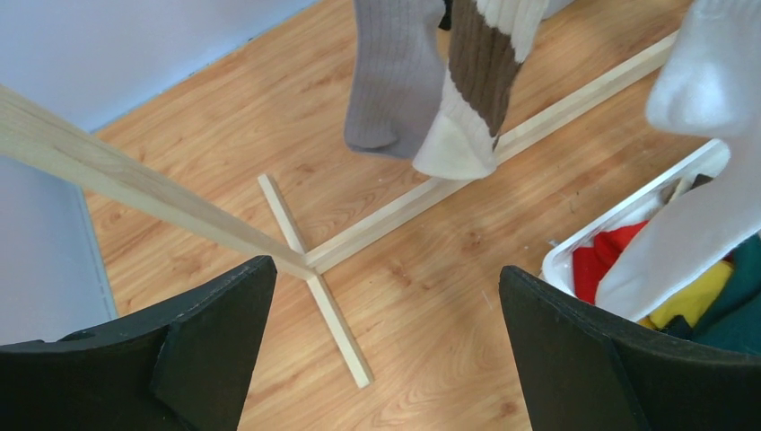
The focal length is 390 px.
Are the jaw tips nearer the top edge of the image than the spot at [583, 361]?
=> Yep.
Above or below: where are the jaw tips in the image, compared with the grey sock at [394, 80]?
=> Below.
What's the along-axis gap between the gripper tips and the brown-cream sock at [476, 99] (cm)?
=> 7.4 cm.
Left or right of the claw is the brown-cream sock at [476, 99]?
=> Right.
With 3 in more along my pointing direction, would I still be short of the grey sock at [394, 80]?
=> Yep.
